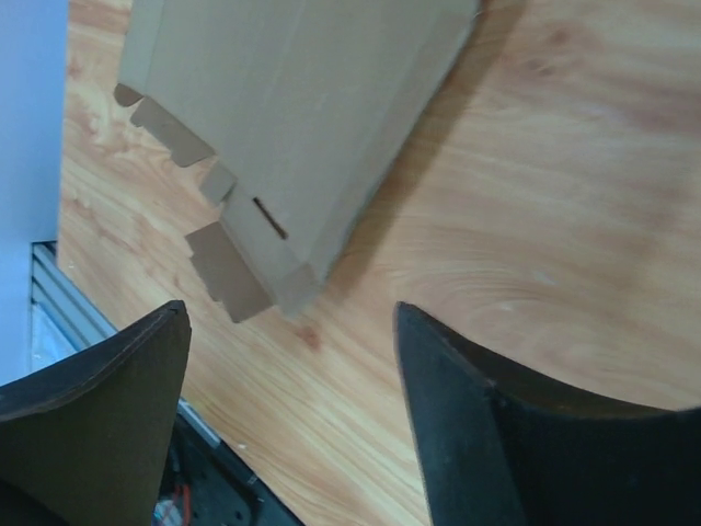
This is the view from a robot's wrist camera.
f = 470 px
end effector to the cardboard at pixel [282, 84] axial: 15 cm.
